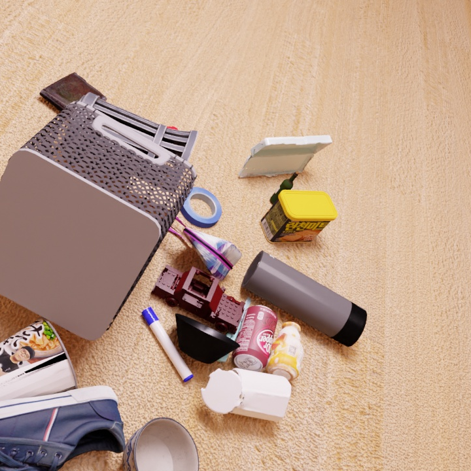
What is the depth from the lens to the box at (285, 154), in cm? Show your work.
Edges: (238, 176), (331, 139)
True size across the line of sight ≈ 22.7 cm
Size in the image = √((331 - 238)² + (176 - 139)²) = 100 px
Focal length ≈ 600 px
Depth = focal length × true size / size in the image = 600 × 22.7 / 100 = 136.2 cm
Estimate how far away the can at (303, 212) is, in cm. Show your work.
Edges: (263, 216), (337, 216)
True size across the line of sight ≈ 15.8 cm
Size in the image = 337 - 263 = 74 px
Depth = focal length × true size / size in the image = 600 × 15.8 / 74 = 128.1 cm
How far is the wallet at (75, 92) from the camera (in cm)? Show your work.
Edges: (40, 92), (105, 98)
True size across the line of sight ≈ 14.1 cm
Size in the image = √((105 - 40)² + (98 - 92)²) = 65 px
Depth = focal length × true size / size in the image = 600 × 14.1 / 65 = 130.2 cm
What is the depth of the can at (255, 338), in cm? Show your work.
Edges: (263, 305), (247, 369)
True size across the line of sight ≈ 11.9 cm
Size in the image = √((263 - 247)² + (369 - 305)²) = 66 px
Depth = focal length × true size / size in the image = 600 × 11.9 / 66 = 108.2 cm
